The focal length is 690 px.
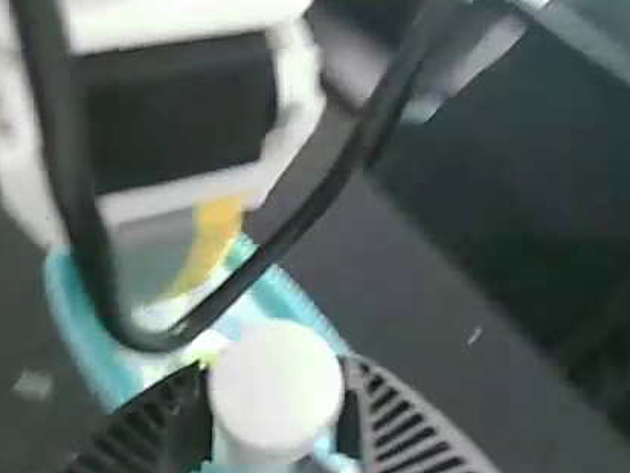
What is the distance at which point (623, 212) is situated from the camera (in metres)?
0.682

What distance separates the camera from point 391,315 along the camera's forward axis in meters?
0.435

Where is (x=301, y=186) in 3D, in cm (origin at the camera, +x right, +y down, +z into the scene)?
(-1.0, -3.7, 52.0)

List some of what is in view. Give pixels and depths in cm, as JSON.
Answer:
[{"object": "white cylinder", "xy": [276, 392], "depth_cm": 12.5}]

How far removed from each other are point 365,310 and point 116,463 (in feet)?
1.105

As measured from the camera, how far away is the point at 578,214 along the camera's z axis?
707 millimetres

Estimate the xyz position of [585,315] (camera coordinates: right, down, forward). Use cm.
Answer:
(27.9, 8.2, 73.1)

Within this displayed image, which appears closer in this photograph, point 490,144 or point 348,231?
point 348,231

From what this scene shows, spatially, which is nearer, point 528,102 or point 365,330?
point 365,330

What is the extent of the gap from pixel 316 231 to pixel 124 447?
0.375 m

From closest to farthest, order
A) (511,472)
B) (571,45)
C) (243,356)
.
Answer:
1. (243,356)
2. (511,472)
3. (571,45)

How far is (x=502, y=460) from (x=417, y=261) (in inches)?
6.30

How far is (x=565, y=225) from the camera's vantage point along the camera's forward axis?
2.353 feet

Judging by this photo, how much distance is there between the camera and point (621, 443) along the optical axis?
0.442 metres

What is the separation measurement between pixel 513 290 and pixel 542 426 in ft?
1.207

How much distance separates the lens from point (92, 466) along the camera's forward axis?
9.3 cm

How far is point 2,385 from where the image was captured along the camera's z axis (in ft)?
0.894

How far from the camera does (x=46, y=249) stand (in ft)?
1.120
